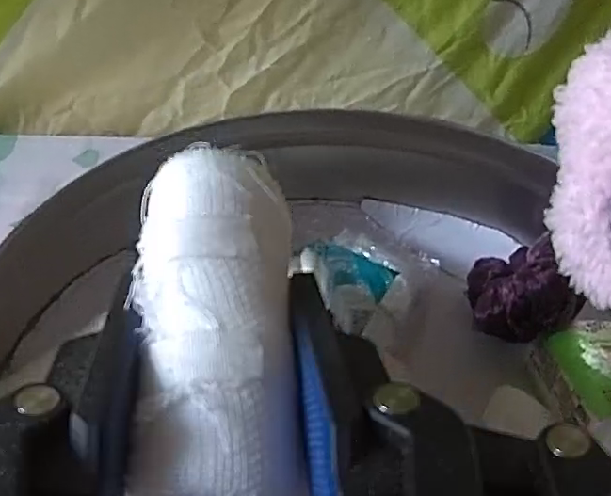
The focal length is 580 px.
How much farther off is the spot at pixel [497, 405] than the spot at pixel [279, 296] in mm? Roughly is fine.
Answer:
80 millimeters
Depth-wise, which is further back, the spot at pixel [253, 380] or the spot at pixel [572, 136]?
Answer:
the spot at pixel [572, 136]
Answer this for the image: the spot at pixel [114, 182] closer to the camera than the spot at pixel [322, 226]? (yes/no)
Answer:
yes
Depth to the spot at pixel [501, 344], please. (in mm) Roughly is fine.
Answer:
226 millimeters
